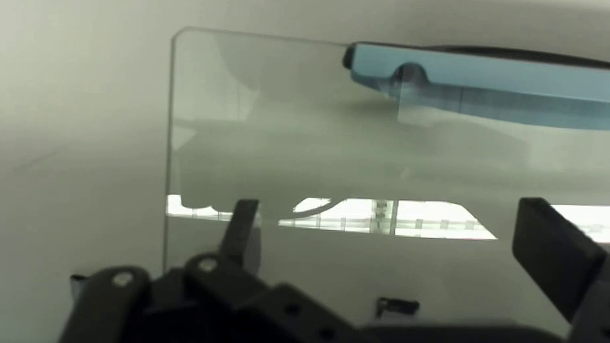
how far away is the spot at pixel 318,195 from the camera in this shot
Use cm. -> 20.3 centimetres
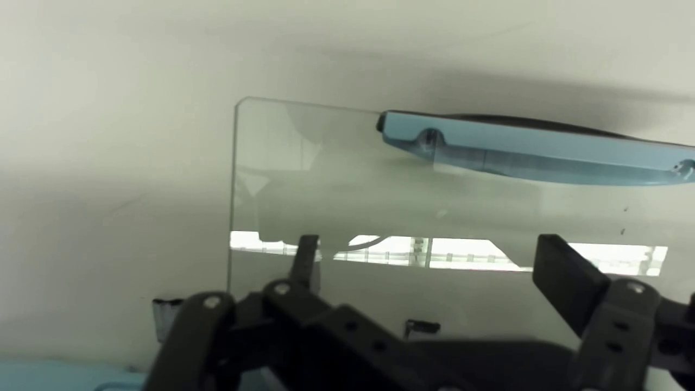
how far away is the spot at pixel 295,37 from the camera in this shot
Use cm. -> 17.6 centimetres
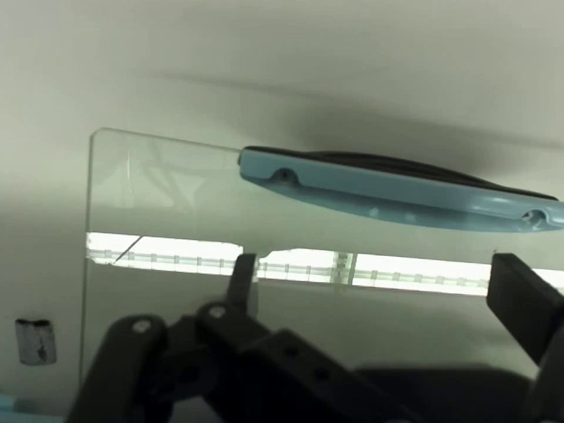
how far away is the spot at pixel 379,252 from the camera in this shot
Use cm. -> 22.1 centimetres
